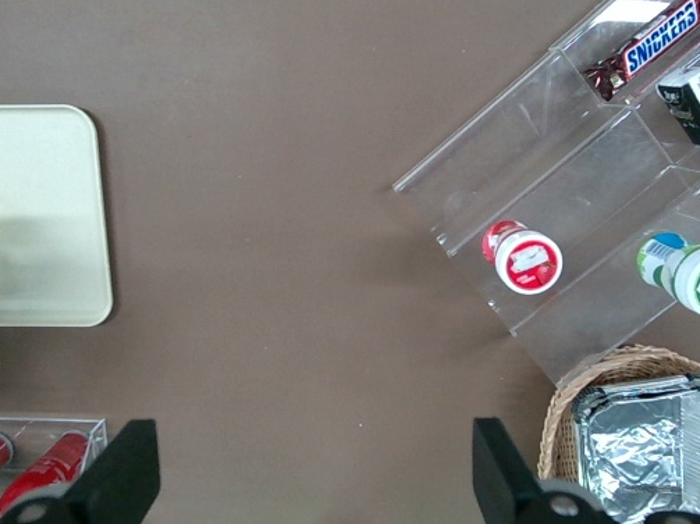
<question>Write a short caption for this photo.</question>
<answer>Packaged snacks and containers sit around a brown tabletop, seen from above a robot gripper.</answer>
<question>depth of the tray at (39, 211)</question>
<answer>633 mm</answer>
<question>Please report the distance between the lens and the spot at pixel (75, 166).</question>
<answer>616 mm</answer>
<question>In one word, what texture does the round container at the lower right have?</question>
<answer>Woven</answer>
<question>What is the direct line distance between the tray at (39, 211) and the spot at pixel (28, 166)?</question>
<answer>53 mm</answer>
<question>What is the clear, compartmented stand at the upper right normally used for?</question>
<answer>Holding and displaying small items</answer>
